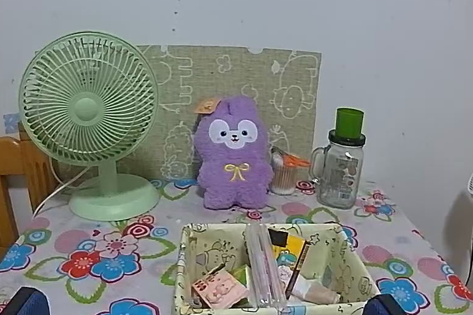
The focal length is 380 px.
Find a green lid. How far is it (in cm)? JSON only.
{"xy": [347, 118], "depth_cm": 64.0}
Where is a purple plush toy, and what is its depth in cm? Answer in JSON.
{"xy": [231, 138], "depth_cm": 68.5}
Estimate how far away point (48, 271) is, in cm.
50.5
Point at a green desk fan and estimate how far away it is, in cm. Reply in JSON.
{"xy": [88, 91], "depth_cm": 51.6}
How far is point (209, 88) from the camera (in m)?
0.746
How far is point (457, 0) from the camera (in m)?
0.651
